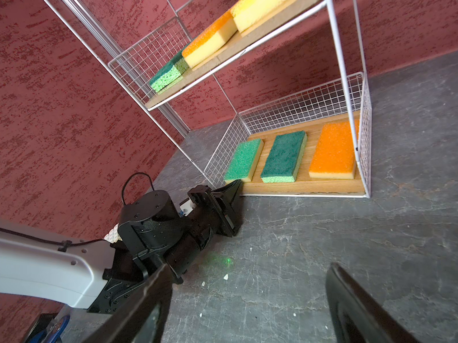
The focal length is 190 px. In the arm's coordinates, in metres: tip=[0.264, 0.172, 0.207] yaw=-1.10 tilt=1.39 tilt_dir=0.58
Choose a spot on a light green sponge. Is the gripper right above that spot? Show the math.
Light green sponge: at (244, 161)
Where the gripper would land: below the picture
Gap right in the picture ~ -0.091 m
Gap up in the picture ~ 0.320 m
Picture right, in the arm's axes = (cos(yaw), sin(yaw)) = (cos(-1.10), sin(-1.10)) = (0.454, -0.891)
Picture up, in the arm's axes = (-sin(yaw), cos(yaw)) = (0.891, 0.454)
Move = gap right * picture right + gap up * picture up = -0.091 * (0.454, -0.891) + 0.320 * (0.891, 0.454) = (0.244, 0.226) m
Goal = tip + move = (0.264, 0.172) + (0.244, 0.226) = (0.508, 0.398) m
Length of the move = sqrt(0.244**2 + 0.226**2) = 0.333 m
Lined up (within 0.02 m)? 0.333 >= 0.02, so no
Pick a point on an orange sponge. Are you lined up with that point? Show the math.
Orange sponge: at (334, 161)
Where the gripper would land: below the picture
Gap right in the picture ~ 0.078 m
Gap up in the picture ~ 0.207 m
Picture right, in the arm's axes = (cos(yaw), sin(yaw)) = (cos(-1.10), sin(-1.10)) = (0.454, -0.891)
Picture up, in the arm's axes = (-sin(yaw), cos(yaw)) = (0.891, 0.454)
Move = gap right * picture right + gap up * picture up = 0.078 * (0.454, -0.891) + 0.207 * (0.891, 0.454) = (0.220, 0.024) m
Goal = tip + move = (0.264, 0.172) + (0.220, 0.024) = (0.484, 0.196) m
Length of the move = sqrt(0.220**2 + 0.024**2) = 0.221 m
Lined up (within 0.02 m)? 0.221 >= 0.02, so no
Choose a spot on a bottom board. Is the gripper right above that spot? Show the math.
Bottom board: at (307, 186)
Where the gripper would land: below the picture
Gap right in the picture ~ 0.024 m
Gap up in the picture ~ 0.199 m
Picture right, in the arm's axes = (cos(yaw), sin(yaw)) = (cos(-1.10), sin(-1.10)) = (0.454, -0.891)
Picture up, in the arm's axes = (-sin(yaw), cos(yaw)) = (0.891, 0.454)
Move = gap right * picture right + gap up * picture up = 0.024 * (0.454, -0.891) + 0.199 * (0.891, 0.454) = (0.188, 0.069) m
Goal = tip + move = (0.264, 0.172) + (0.188, 0.069) = (0.452, 0.241) m
Length of the move = sqrt(0.188**2 + 0.069**2) = 0.200 m
Lined up (within 0.02 m)? 0.200 >= 0.02, so no
